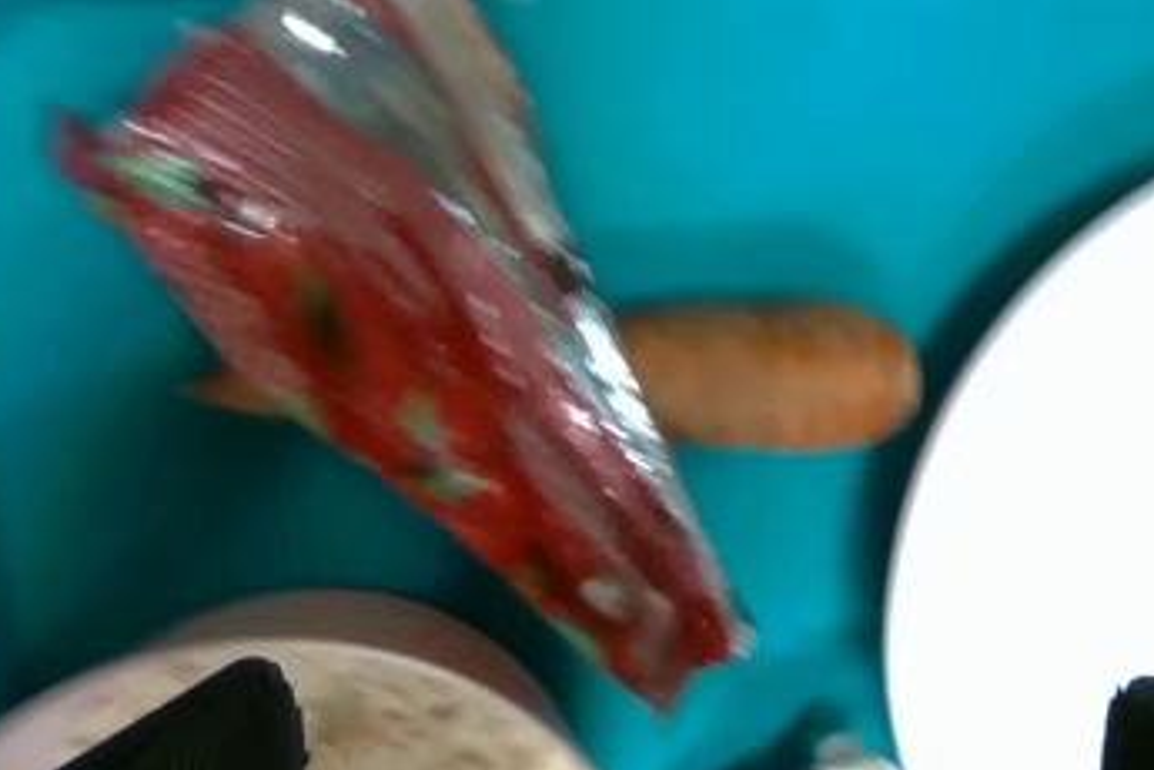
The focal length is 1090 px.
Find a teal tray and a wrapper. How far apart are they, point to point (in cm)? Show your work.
Teal tray: at (854, 142), depth ≈ 20.7 cm
Wrapper: at (312, 175), depth ≈ 16.1 cm
Difference across the image ≈ 8.7 cm
Depth difference = 20.7 - 16.1 = 4.6 cm
Distance = √(difference across the image² + depth difference²) = √(8.7² + 4.6²) = 9.8 cm
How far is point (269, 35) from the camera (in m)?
0.15
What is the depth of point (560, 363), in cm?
16.5
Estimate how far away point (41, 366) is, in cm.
18.9
